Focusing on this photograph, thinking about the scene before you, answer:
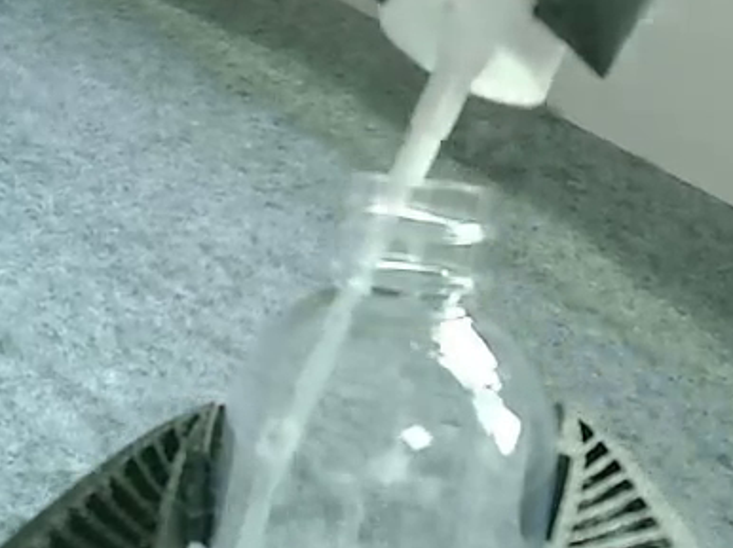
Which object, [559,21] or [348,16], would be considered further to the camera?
[348,16]

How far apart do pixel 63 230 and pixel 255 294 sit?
0.079m

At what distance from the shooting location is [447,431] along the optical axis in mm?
109

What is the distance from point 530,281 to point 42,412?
0.207 meters

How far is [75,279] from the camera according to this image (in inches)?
12.02

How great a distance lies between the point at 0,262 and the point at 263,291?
96 millimetres

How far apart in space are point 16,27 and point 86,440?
0.288m

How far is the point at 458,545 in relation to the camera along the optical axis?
0.110m

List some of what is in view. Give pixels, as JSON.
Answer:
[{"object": "clear bottle", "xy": [375, 473]}]

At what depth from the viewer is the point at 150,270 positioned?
31.9cm

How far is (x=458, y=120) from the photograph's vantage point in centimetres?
47.5

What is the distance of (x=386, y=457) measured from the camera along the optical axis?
0.356 ft

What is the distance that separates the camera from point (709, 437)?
31.9 cm

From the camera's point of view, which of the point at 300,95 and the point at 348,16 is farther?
the point at 348,16

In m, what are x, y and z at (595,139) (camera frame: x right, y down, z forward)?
(0.130, -0.077, 0.496)

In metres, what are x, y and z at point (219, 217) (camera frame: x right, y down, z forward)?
(-0.062, -0.024, 0.356)

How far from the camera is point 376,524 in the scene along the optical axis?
110mm
